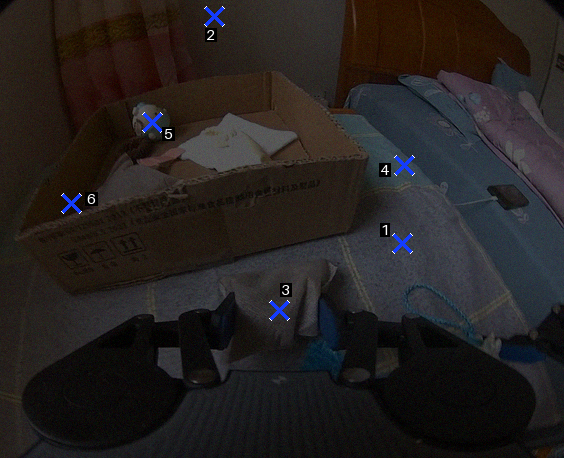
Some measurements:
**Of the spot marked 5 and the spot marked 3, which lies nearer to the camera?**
spot marked 3

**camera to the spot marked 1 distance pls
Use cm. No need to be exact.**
21

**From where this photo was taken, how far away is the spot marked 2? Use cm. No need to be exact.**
67

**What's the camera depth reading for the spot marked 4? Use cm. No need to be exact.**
29

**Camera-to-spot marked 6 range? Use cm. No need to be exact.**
19

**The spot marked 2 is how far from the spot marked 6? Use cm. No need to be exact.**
91

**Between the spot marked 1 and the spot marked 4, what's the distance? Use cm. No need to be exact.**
13

